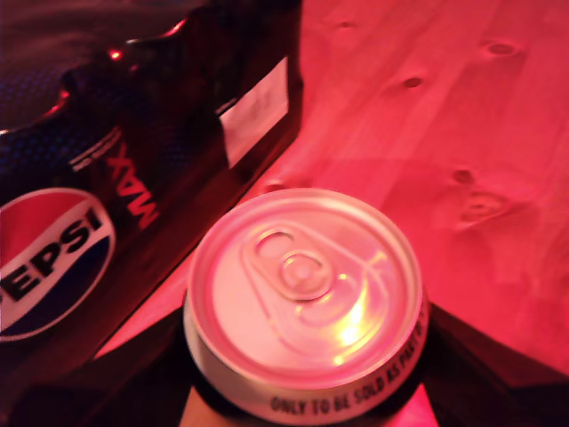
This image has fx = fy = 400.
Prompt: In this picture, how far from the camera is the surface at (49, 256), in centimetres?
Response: 14.8 cm

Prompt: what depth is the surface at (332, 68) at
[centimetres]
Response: 35.3 cm

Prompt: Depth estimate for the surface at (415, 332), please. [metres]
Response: 0.091 m

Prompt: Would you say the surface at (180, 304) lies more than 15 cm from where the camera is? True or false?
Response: True

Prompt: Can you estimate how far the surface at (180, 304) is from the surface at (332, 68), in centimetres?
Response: 24.4 cm

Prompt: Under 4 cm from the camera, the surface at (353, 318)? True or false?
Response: False

